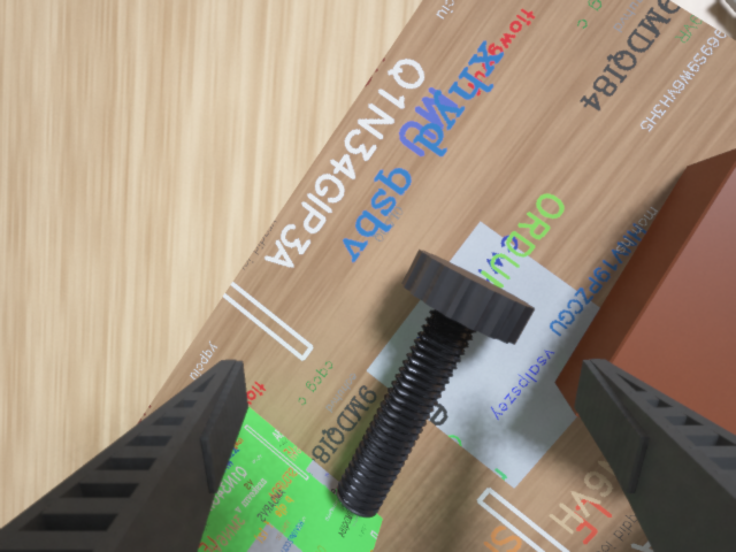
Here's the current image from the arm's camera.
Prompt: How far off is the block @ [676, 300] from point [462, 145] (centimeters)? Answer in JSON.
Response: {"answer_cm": 7.9}

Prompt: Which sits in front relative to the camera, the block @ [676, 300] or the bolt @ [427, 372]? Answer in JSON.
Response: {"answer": "block"}

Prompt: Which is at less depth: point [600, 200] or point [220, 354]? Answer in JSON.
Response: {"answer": "point [600, 200]"}

